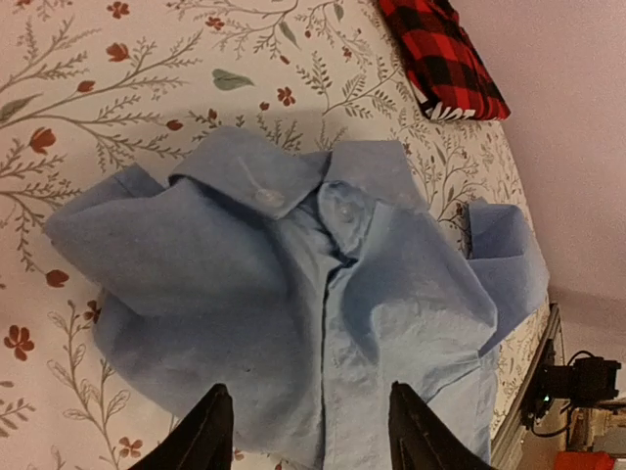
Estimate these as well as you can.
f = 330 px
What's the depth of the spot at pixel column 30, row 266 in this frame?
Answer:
12.5 cm.
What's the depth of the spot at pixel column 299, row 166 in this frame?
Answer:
14.8 cm.
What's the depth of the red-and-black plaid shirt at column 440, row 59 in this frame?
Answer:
33.1 cm.
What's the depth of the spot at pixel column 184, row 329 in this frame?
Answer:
12.5 cm.
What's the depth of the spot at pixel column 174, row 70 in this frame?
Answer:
18.8 cm.
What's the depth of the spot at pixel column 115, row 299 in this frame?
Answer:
14.1 cm.
